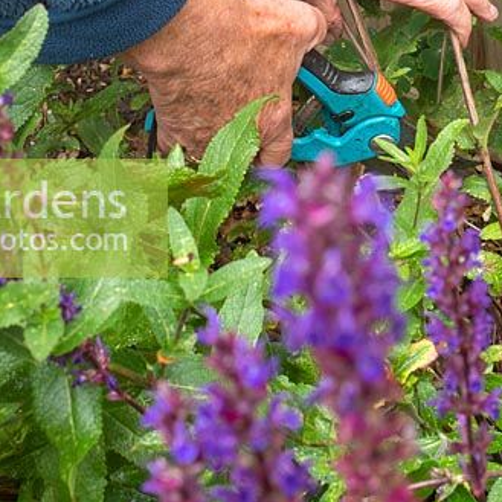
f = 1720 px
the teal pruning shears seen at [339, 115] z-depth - 44.6 in
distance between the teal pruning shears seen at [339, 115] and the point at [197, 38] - 5.7 in
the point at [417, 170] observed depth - 38.6 in
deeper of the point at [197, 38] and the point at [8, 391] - The point at [197, 38]
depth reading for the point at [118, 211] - 35.2 in
